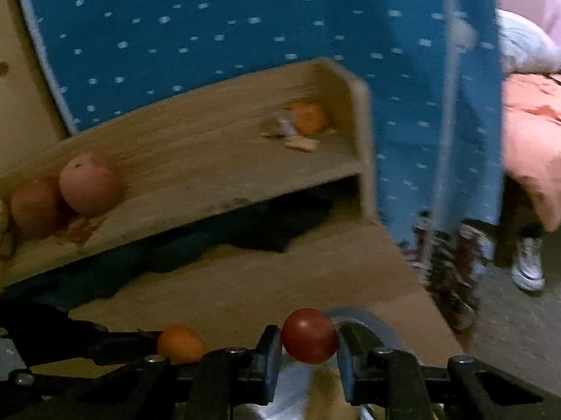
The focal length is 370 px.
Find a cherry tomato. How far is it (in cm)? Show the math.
Position in the image: (309, 333)
Opposite edges: (309, 308), (309, 363)
Apparent size = 363 - 308 = 55 px
Physical size ≈ 2.2 cm
Distance = focal length · physical size / apparent size = 370 · 2.2 / 55 = 14.8 cm
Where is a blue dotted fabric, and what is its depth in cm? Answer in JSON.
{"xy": [147, 6], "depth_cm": 27.3}
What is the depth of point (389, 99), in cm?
38.0
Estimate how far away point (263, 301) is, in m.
0.31
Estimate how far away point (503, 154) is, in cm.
40.9
